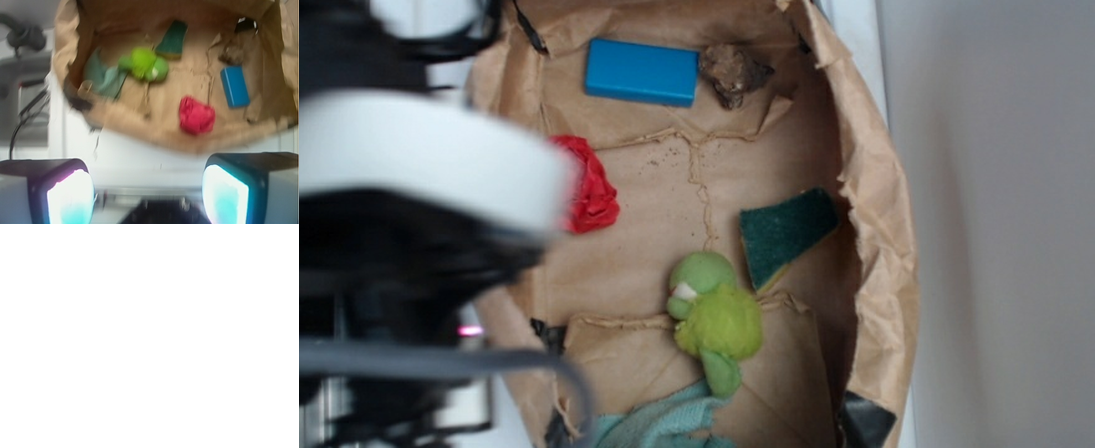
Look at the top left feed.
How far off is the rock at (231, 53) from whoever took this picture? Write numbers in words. Nine inches.
